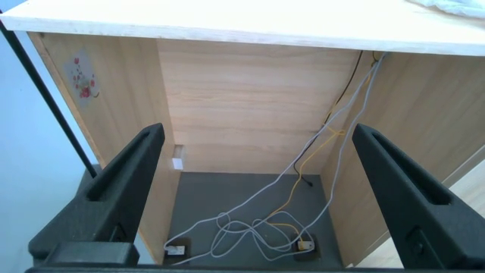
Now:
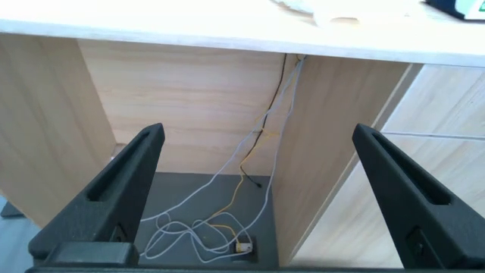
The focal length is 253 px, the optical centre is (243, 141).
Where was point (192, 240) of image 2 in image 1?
[255, 238]
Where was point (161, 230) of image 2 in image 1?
[223, 230]
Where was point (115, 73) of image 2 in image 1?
[188, 76]
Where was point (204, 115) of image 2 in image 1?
[267, 116]
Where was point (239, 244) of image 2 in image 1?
[301, 242]
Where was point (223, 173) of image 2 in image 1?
[274, 172]
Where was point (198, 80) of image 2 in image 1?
[268, 81]
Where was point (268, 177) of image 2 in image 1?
[318, 175]
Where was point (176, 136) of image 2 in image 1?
[236, 136]
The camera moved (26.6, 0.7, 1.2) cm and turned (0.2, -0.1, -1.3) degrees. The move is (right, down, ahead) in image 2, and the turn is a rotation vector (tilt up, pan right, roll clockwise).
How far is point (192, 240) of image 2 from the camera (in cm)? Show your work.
Match in image 1: (255, 238)
Lens distortion: small
Corrected for the turn = (255, 238) rotated by (-0.2, 0.1, 1.3) degrees = (253, 239)
Parallax in x = 253 − 192 = 61 px
Pixels from centre = 253 − 243 = 10 px
Depth = (focal length × move right − pixels from centre × move ahead) / parallax = (253 × 26.6 − 10 × 1.2) / 61 = (6729.8 − 12) / 61 = 6717.8 / 61 = 110.1 cm
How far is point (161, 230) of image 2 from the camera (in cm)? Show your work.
Match in image 1: (223, 230)
Lens distortion: small
Corrected for the turn = (223, 230) rotated by (-0.2, 0.1, 1.3) degrees = (221, 231)
Parallax in x = 221 − 161 = 60 px
Pixels from centre = 221 − 243 = -22 px
Depth = (focal length × move right − pixels from centre × move ahead) / parallax = (253 × 26.6 − (-22) × 1.2) / 60 = (6729.8 − (-26.4)) / 60 = 6756.2 / 60 = 112.6 cm
